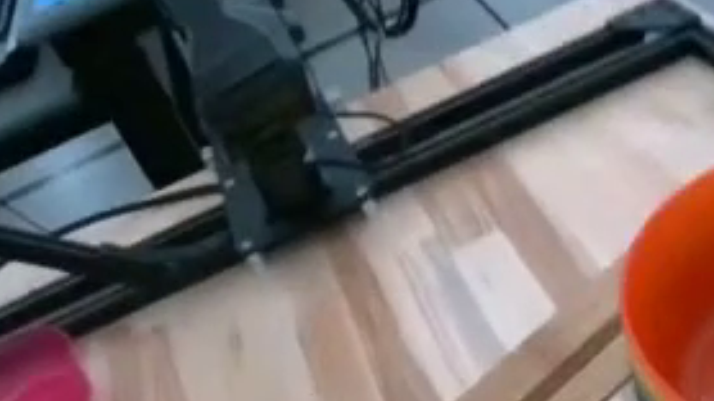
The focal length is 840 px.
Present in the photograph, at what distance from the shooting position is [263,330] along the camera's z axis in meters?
0.67

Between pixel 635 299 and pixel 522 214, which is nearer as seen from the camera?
pixel 635 299

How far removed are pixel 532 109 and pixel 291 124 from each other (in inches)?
8.46

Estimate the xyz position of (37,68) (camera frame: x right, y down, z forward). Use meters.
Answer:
(-0.422, -0.171, 1.134)

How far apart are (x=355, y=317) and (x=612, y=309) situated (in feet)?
1.07

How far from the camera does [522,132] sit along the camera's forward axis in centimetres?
75.1

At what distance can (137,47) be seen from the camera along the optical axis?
102.0 centimetres

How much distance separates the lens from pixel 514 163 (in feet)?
2.35

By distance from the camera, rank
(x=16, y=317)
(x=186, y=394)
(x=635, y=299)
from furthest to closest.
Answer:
(x=16, y=317) → (x=186, y=394) → (x=635, y=299)

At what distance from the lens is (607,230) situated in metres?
0.62

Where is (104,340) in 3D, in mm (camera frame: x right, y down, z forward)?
(-224, 125, 730)

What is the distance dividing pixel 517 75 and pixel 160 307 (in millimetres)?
391

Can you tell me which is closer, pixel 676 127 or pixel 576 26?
pixel 676 127

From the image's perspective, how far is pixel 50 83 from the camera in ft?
3.56

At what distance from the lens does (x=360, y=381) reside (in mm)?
585

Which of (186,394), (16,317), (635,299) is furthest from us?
(16,317)

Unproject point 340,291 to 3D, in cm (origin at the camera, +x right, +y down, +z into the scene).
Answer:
(-1.3, 7.4, 66.8)

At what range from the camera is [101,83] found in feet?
3.40

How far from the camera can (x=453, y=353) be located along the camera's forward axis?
57.3 cm

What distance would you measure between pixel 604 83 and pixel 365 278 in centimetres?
28.2

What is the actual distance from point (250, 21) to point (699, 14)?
40.7 centimetres

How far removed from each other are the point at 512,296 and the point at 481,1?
2.44m
